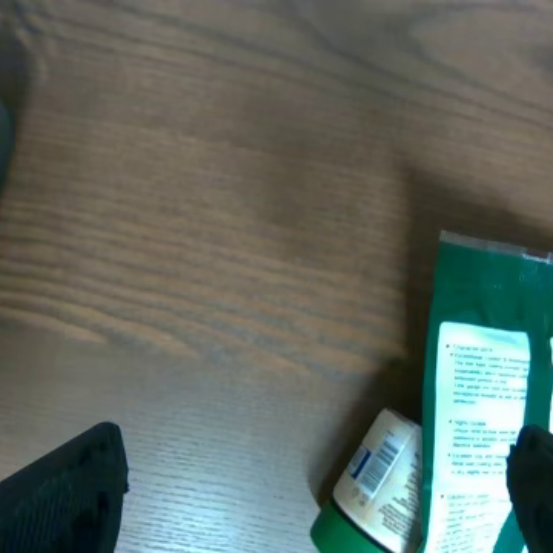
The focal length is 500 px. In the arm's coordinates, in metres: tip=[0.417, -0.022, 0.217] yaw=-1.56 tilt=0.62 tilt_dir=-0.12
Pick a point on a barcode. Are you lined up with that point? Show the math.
Barcode: at (380, 463)
Where the gripper would land if lowered straight down: (278, 386)
Gap right in the picture ≈ 0.052 m
Gap up in the picture ≈ -0.036 m
Picture right, in the arm's axes = (cos(yaw), sin(yaw)) = (cos(-1.56), sin(-1.56)) = (0.011, -1.000)
Picture up, in the arm's axes = (-sin(yaw), cos(yaw)) = (1.000, 0.011)
Move = gap right · picture right + gap up · picture up = 0.052 · (0.011, -1.000) + (-0.036) · (1.000, 0.011) = (-0.035, -0.052) m
Target = tip + move = (0.417, -0.022) + (-0.035, -0.052) = (0.382, -0.074) m
Distance to move = √((-0.035)² + (-0.052)²) = 0.063 m
Lined up (within 0.02 m)? 0.063 ≥ 0.02, so no
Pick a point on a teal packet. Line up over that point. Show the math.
Teal packet: at (527, 309)
Where the gripper would land if lowered straight down: (278, 386)
Gap right in the picture ≈ 0.127 m
Gap up in the picture ≈ 0.044 m
Picture right, in the arm's axes = (cos(yaw), sin(yaw)) = (cos(-1.56), sin(-1.56)) = (0.011, -1.000)
Picture up, in the arm's axes = (-sin(yaw), cos(yaw)) = (1.000, 0.011)
Move = gap right · picture right + gap up · picture up = 0.127 · (0.011, -1.000) + 0.044 · (1.000, 0.011) = (0.045, -0.127) m
Target = tip + move = (0.417, -0.022) + (0.045, -0.127) = (0.462, -0.149) m
Distance to move = √(0.045² + (-0.127)²) = 0.135 m
Lined up before moving (within 0.02 m)? 0.135 ≥ 0.02, so no
